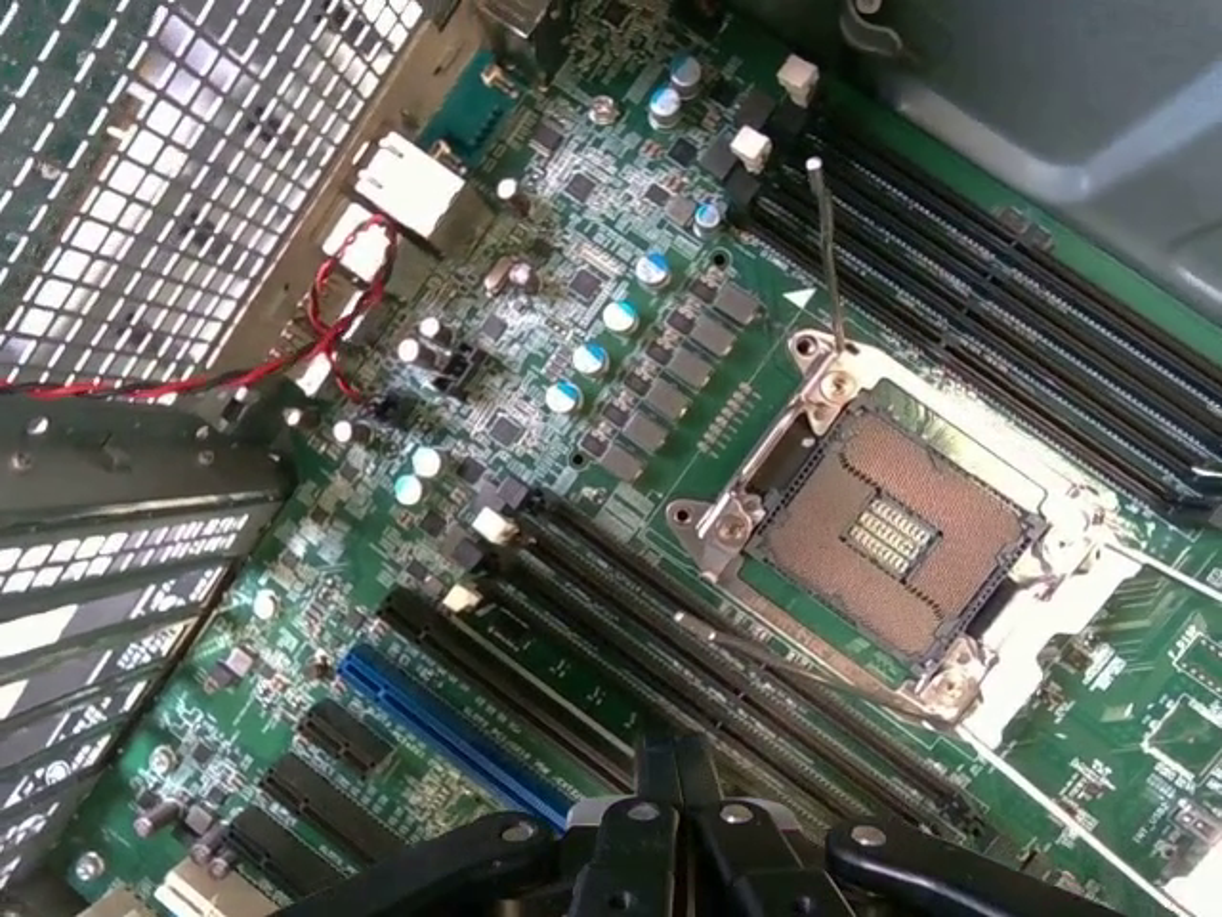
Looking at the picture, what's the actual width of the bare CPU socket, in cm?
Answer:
5.9
